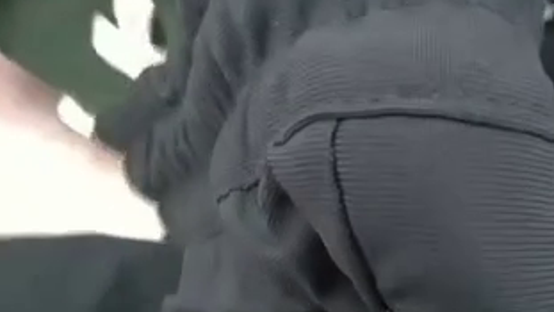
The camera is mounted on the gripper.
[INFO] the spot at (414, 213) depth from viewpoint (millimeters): 74
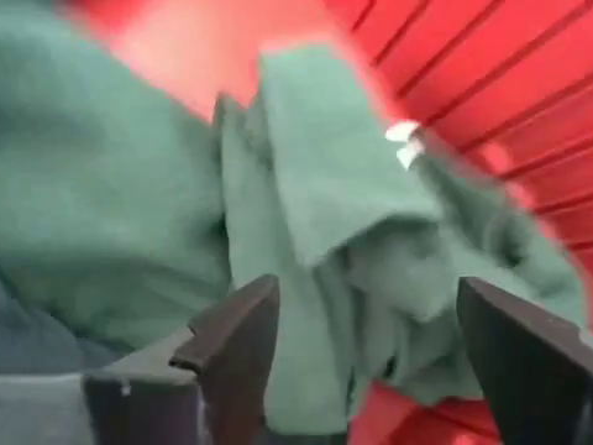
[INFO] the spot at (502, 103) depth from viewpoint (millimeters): 261
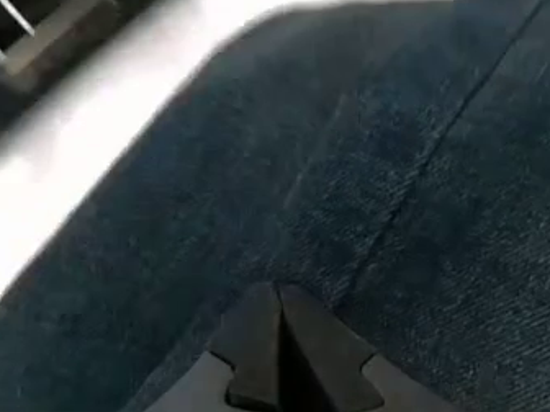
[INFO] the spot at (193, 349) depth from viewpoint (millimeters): 120
